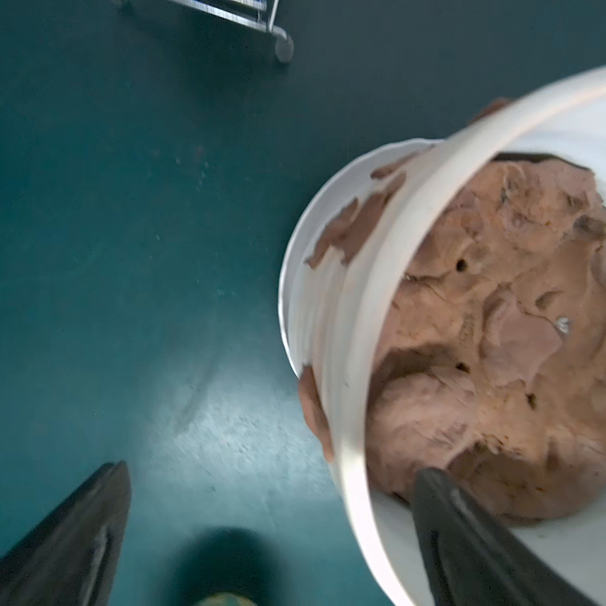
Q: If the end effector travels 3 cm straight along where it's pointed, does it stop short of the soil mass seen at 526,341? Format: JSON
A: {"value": true}
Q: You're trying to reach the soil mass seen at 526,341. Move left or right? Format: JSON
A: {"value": "right"}
